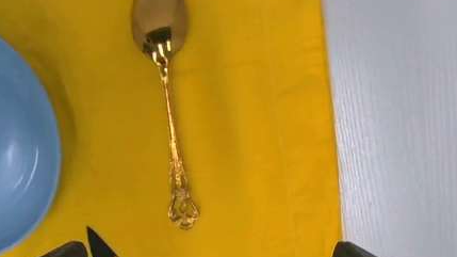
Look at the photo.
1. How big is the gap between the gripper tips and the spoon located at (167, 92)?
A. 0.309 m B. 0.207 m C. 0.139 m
B
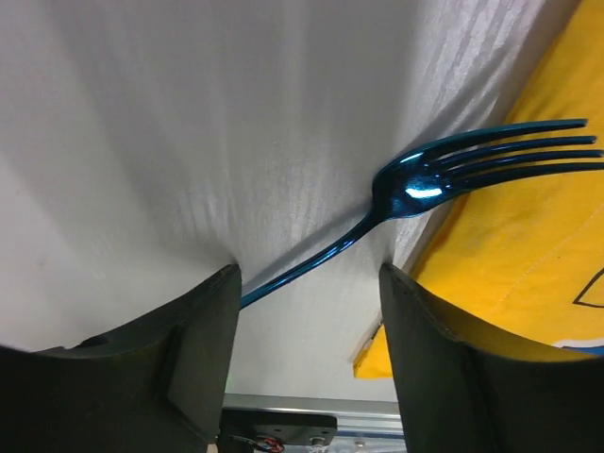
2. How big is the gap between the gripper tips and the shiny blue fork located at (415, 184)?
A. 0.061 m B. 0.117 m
A
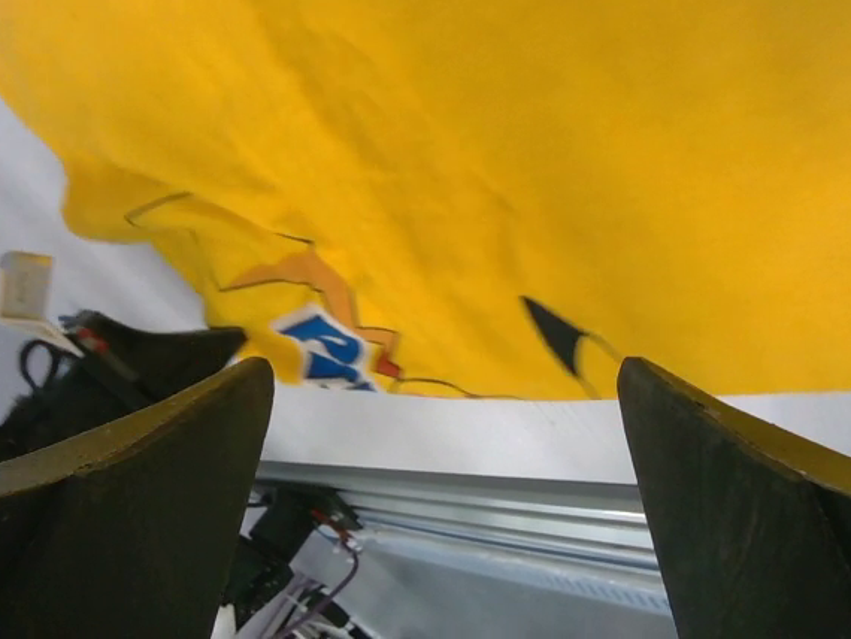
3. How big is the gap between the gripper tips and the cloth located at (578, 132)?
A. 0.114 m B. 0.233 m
A
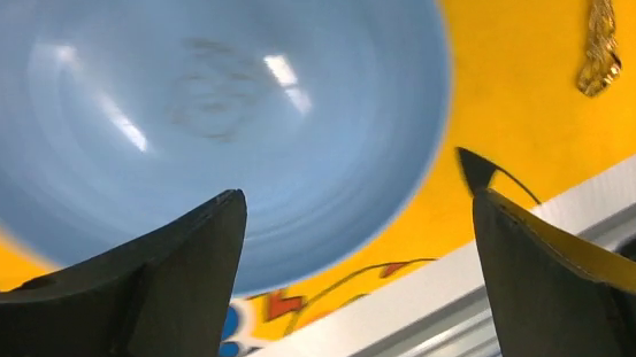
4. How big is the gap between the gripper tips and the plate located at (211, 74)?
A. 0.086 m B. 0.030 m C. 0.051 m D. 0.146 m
A
